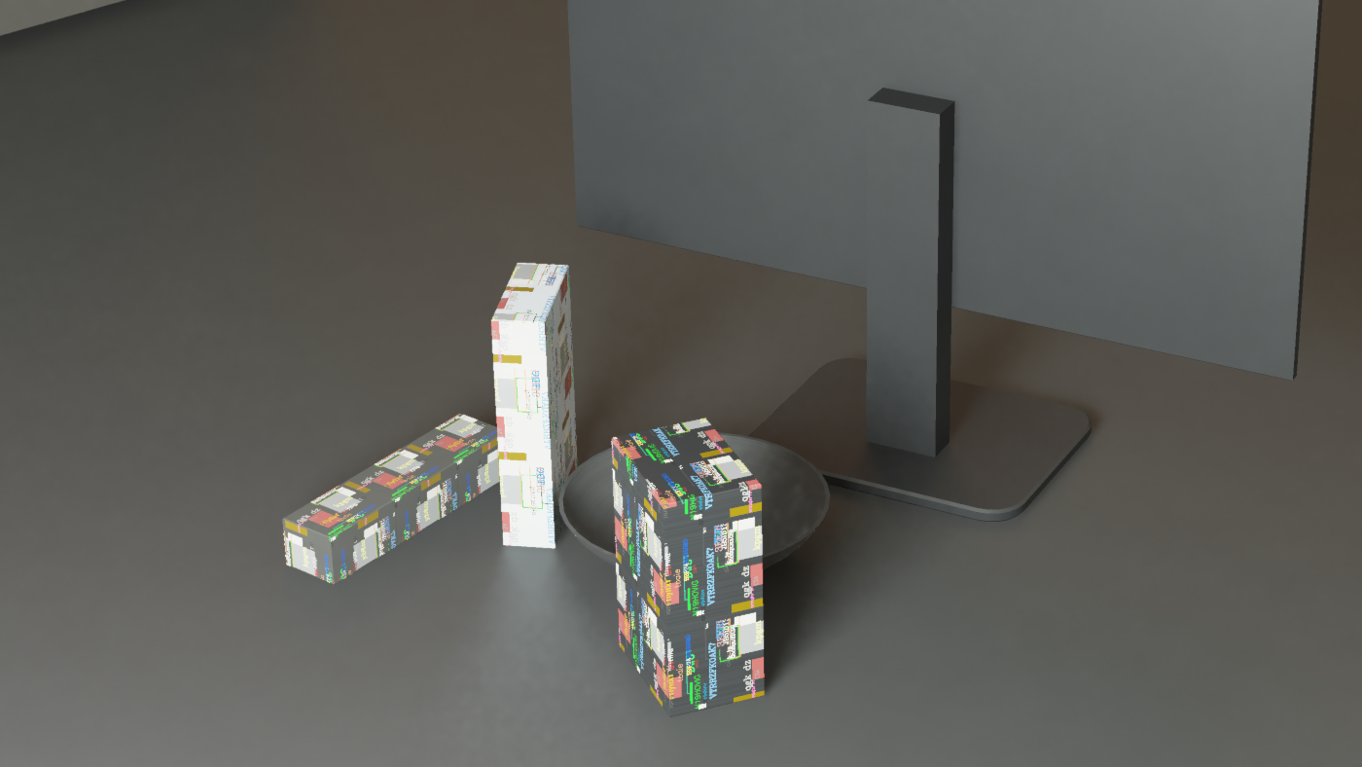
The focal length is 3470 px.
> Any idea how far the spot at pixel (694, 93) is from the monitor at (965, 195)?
around 0.22 metres
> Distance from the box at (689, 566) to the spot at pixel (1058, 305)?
around 0.39 metres
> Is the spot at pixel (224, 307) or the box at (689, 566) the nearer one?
the box at (689, 566)
